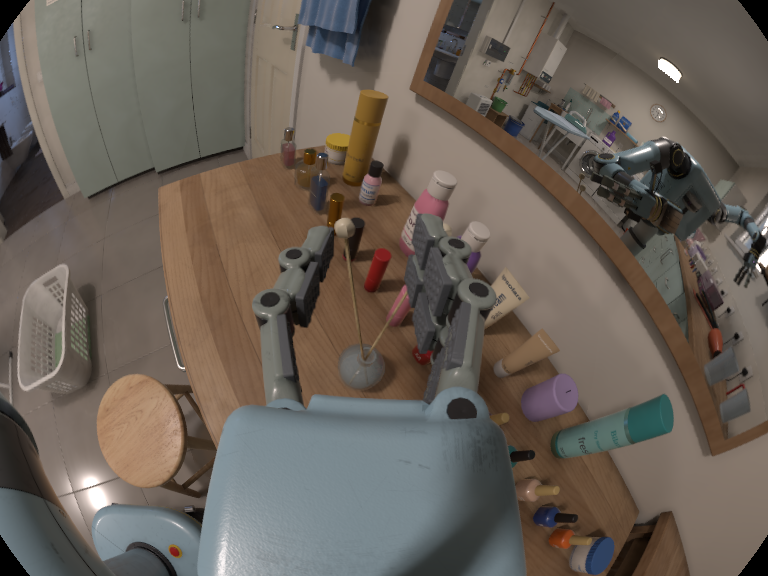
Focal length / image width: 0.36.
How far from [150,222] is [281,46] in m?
1.240

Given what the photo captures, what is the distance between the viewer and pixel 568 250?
12.67 inches

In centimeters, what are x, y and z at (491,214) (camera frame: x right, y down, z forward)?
(17.4, -11.9, 41.1)

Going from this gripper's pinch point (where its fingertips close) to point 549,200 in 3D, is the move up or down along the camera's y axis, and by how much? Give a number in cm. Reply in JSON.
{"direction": "up", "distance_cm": 10.2}

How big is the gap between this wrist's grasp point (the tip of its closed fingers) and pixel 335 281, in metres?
0.248

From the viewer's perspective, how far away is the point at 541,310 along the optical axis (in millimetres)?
393

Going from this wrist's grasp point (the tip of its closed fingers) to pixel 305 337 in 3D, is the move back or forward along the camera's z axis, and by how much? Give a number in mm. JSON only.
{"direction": "forward", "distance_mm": 183}

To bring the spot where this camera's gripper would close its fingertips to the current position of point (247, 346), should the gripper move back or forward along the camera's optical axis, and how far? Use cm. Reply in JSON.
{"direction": "forward", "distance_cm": 15.6}

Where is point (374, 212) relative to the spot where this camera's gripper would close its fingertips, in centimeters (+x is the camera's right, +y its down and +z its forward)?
(-1.1, -11.8, 34.2)

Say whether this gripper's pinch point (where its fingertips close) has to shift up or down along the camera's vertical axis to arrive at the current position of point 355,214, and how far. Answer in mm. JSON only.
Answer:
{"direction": "up", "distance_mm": 111}

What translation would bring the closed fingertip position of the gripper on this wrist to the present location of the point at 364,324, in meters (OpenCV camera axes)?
(-0.019, 0.067, 0.214)

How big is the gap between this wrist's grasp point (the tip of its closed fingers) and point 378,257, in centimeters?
18.7

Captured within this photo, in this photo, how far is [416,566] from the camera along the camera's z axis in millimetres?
30

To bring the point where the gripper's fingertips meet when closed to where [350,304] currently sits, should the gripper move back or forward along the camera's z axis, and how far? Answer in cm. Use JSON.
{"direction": "forward", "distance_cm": 22.6}

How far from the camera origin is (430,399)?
0.089 m

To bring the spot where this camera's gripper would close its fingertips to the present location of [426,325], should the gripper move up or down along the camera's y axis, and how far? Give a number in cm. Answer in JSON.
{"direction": "down", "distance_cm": 3.5}

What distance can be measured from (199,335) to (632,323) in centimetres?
56.9

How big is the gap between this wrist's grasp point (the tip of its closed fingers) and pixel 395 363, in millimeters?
226

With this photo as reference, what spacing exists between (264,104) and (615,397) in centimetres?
170.2

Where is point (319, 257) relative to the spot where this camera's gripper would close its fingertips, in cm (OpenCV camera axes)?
(-2.3, 0.5, -2.0)
